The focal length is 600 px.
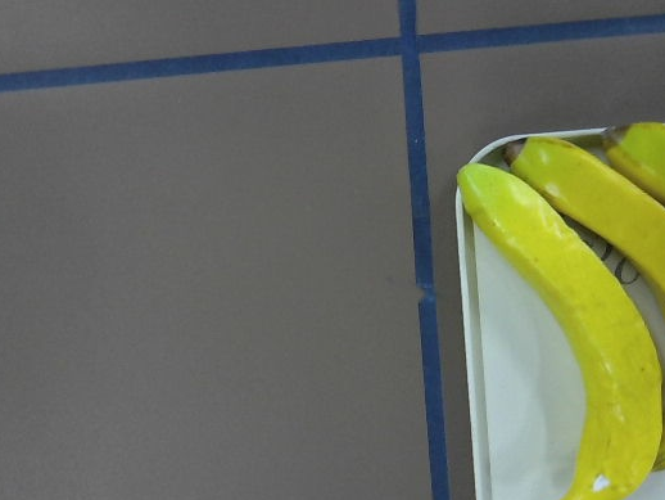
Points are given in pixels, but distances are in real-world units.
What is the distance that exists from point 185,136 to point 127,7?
79mm

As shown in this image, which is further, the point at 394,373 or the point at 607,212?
the point at 394,373

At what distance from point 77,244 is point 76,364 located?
0.069m

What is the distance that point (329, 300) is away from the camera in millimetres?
337

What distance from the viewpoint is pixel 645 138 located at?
11.93 inches

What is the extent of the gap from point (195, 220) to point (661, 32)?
0.276m

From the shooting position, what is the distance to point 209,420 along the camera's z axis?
340 millimetres

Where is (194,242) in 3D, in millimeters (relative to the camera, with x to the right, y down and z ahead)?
(-78, -4, 337)

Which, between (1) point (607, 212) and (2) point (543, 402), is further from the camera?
(2) point (543, 402)

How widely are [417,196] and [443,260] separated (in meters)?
0.039

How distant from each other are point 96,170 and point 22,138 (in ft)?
0.153

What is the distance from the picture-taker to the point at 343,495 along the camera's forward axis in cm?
34.0

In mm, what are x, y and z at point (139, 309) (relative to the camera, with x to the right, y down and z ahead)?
(-111, 34, 338)

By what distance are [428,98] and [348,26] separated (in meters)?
0.059

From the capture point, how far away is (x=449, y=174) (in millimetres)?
336

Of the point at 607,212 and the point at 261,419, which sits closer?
the point at 607,212

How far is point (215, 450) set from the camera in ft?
1.116

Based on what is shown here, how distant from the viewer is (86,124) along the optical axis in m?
0.335

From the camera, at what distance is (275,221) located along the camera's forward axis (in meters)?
0.336

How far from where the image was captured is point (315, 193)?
0.336 meters

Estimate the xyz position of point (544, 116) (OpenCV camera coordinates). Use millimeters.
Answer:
(117, -74, 335)
